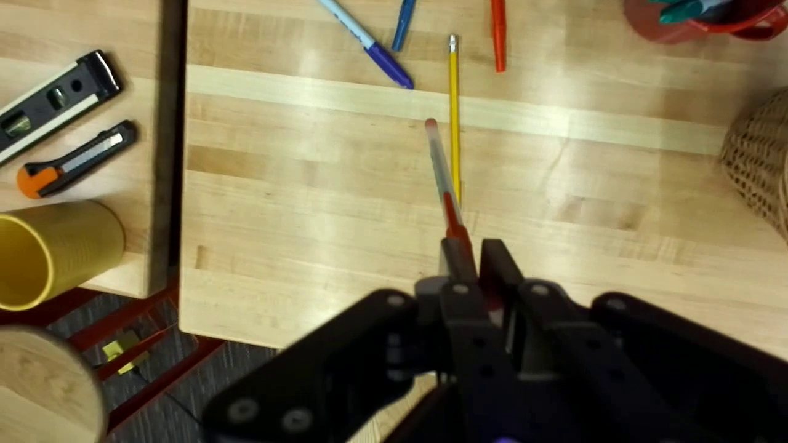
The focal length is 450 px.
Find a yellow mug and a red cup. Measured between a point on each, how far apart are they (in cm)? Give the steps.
Yellow mug: at (61, 239), depth: about 40.3 cm
Red cup: at (753, 22), depth: about 31.1 cm
Offset across the image: about 56.5 cm
Depth offset = 40.3 - 31.1 = 9.2 cm
Straight-line distance = sqrt(offset across the image^2 + depth offset^2) = sqrt(56.5^2 + 9.2^2) = 57.2 cm
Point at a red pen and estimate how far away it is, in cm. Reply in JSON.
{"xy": [496, 40], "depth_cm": 39.9}
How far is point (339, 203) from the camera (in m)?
0.454
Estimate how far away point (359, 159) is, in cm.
44.3
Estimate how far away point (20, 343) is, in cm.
88.6
